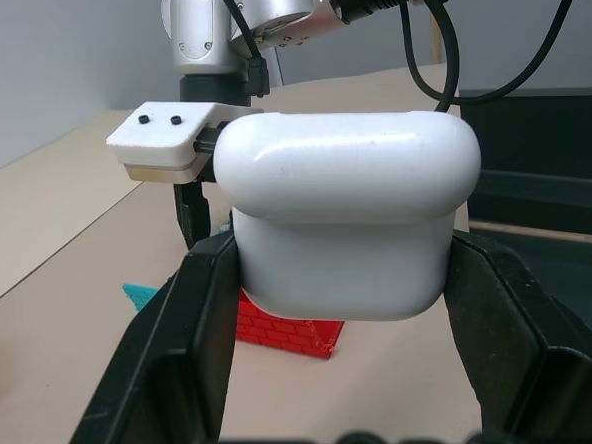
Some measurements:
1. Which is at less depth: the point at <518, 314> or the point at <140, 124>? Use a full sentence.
Checking the point at <518, 314> against the point at <140, 124>, the one with less depth is the point at <518, 314>.
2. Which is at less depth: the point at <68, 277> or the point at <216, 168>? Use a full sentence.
Checking the point at <68, 277> against the point at <216, 168>, the one with less depth is the point at <216, 168>.
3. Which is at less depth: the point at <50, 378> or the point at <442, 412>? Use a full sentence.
Checking the point at <50, 378> against the point at <442, 412>, the one with less depth is the point at <442, 412>.
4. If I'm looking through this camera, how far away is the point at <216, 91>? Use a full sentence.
The z-distance from the camera to the point at <216, 91> is 0.26 m.
